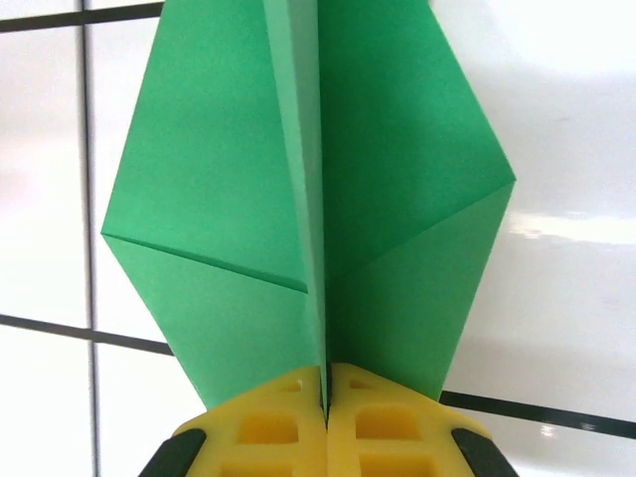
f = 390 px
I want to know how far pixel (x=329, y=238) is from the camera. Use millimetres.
89 millimetres.
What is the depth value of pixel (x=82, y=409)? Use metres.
0.136 metres.
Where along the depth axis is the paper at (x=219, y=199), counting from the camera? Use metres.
0.095 metres.
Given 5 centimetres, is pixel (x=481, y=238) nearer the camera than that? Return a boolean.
False
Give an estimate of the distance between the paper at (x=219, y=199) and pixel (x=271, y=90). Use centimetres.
2.8 centimetres.
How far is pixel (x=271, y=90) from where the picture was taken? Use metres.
0.091 metres.
